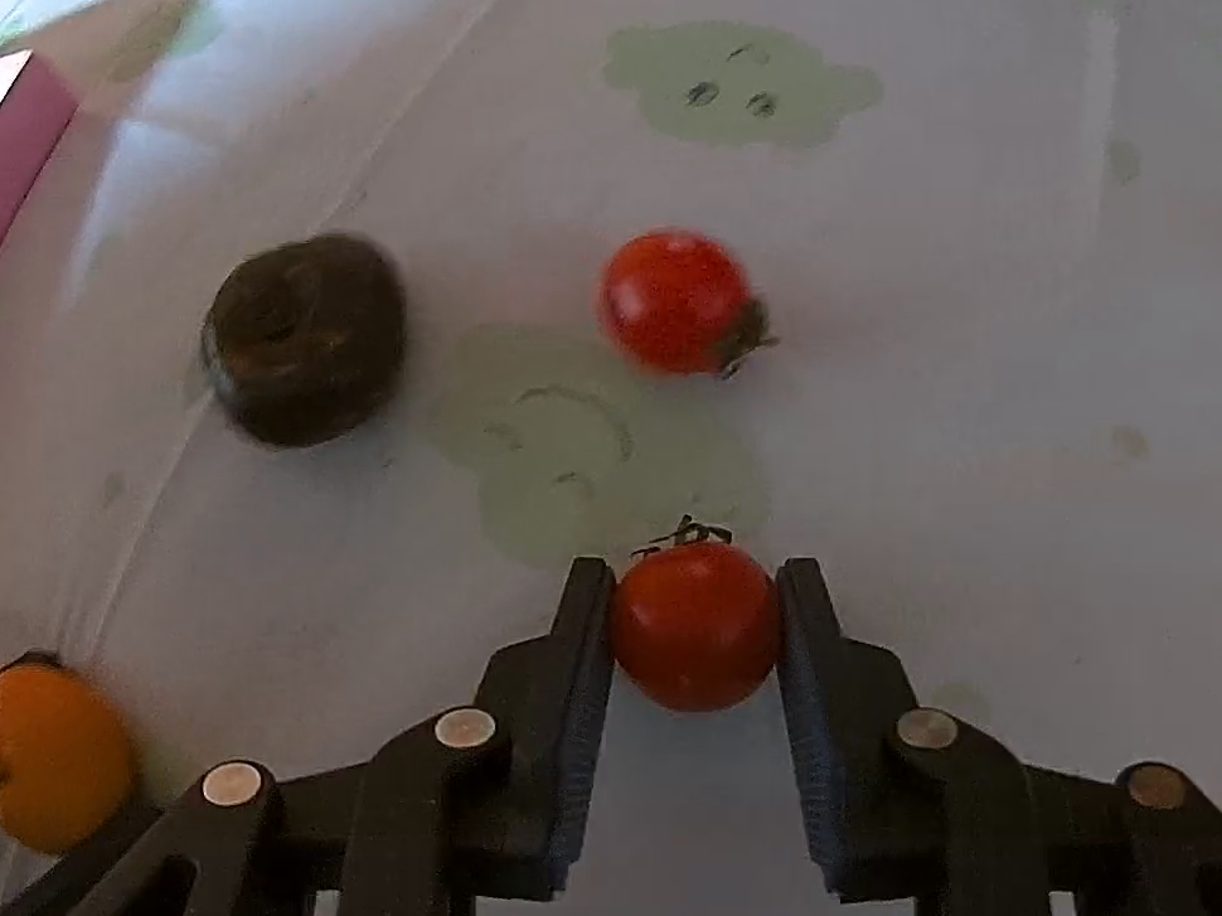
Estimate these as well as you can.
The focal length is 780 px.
[request] Is the small red tomato located at (678, 305) more than 1.3 cm in width?
[reply] yes
[request] State whether the dark round fruit located at (306, 328) lies to the right or left of the small red tomato located at (678, 305) as seen in the image.
[reply] left
